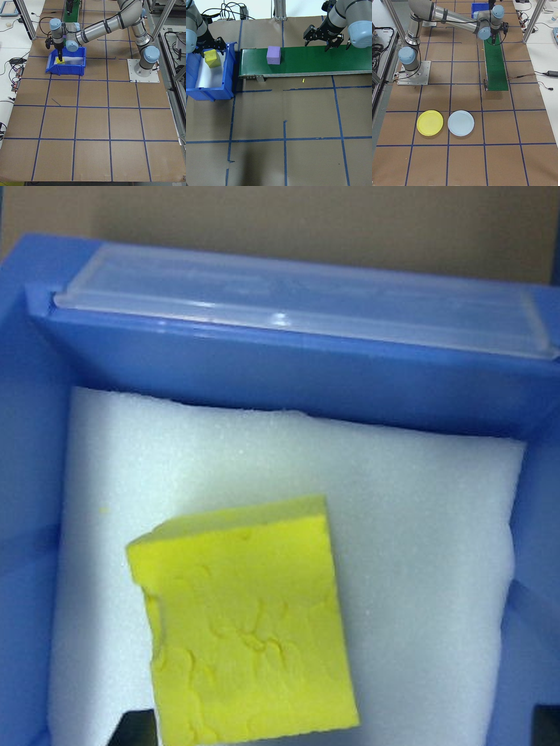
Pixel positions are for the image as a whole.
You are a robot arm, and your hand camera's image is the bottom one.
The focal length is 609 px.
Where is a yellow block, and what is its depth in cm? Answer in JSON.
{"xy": [251, 620], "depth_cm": 18.5}
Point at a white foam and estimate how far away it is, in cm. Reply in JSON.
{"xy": [434, 582], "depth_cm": 22.5}
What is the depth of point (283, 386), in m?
0.21
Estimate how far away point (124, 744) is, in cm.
12.4
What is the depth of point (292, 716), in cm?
18.3
